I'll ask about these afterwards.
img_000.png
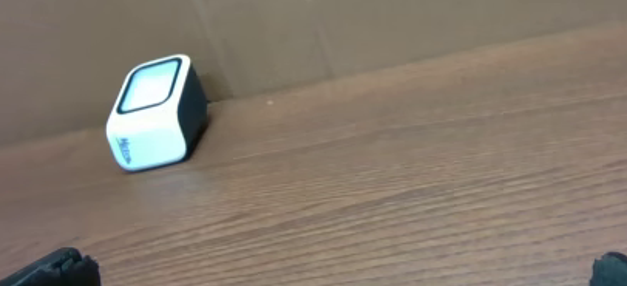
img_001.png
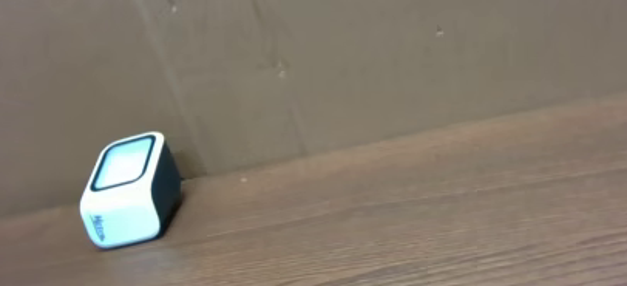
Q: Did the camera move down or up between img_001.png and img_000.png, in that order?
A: down
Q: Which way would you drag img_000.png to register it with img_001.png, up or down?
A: down
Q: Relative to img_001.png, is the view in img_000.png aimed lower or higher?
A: lower
